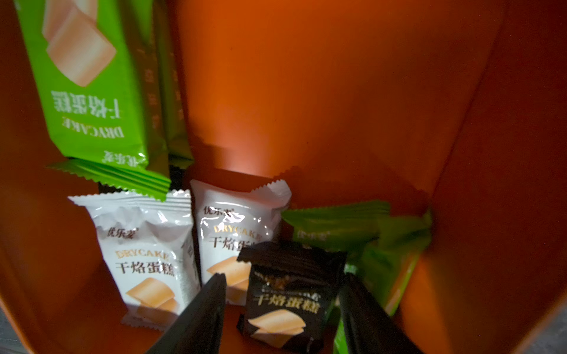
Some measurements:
Reading the picture as a north-up map, is the green packet at [89, 41] further north than the black foil cookie packet at [296, 273]?
yes
Pushing the green packet at [89, 41] from its right side in the image, would it travel toward the middle or the edge of the photo?
the edge
Which edge should a side-to-side scan start from, left or right, if the black foil cookie packet at [296, 273] is meant to come ahead of the white foil cookie packet at [144, 227]?
right
If the items were listed from top to bottom as they appear in the image, would the green packet at [89, 41] come before the black foil cookie packet at [296, 273]?
yes
If the white foil cookie packet at [144, 227] were pushed sideways toward the image's nearest edge, would it go left or right?
left
If a crop mistakenly cut the green packet at [89, 41] out of the photo, which half was kept, left or right?
right
